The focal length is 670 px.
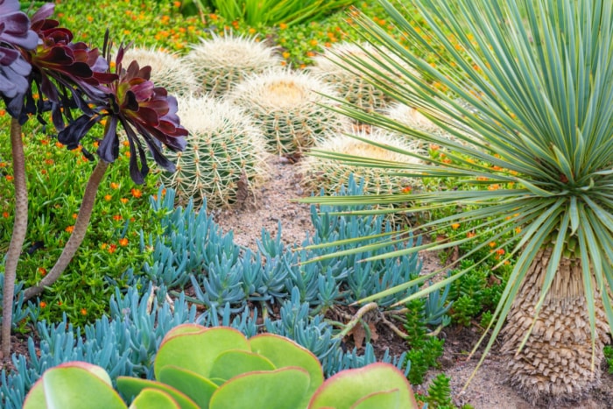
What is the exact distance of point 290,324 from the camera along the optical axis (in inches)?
86.2

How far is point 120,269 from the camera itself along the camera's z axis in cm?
242

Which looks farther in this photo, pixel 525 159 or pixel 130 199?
pixel 130 199

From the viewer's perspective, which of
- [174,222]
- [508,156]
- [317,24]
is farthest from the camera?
[317,24]

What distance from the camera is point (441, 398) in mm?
2064

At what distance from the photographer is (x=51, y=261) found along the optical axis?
2.41 meters

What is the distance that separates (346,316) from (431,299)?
328mm

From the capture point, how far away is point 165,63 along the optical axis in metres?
4.28

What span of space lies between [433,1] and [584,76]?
1.76 ft

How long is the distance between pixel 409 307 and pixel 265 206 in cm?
126

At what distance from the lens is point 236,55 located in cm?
461

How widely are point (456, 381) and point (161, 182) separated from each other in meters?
1.63

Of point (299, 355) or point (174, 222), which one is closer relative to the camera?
point (299, 355)

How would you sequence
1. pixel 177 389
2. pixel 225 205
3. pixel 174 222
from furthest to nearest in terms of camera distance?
1. pixel 225 205
2. pixel 174 222
3. pixel 177 389

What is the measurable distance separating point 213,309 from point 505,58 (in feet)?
3.79

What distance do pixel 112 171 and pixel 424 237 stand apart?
4.95ft

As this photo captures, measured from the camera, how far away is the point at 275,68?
186 inches

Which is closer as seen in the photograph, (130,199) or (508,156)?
(508,156)

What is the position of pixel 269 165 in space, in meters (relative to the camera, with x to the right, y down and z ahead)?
(-0.21, -0.22, 3.81)

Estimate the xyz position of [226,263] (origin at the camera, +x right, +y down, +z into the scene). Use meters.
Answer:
(-0.29, 0.21, 2.46)

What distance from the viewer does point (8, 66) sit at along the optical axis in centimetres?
148

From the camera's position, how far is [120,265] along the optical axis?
7.97 feet

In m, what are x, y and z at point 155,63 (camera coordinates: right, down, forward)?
(-0.95, -0.89, 4.24)
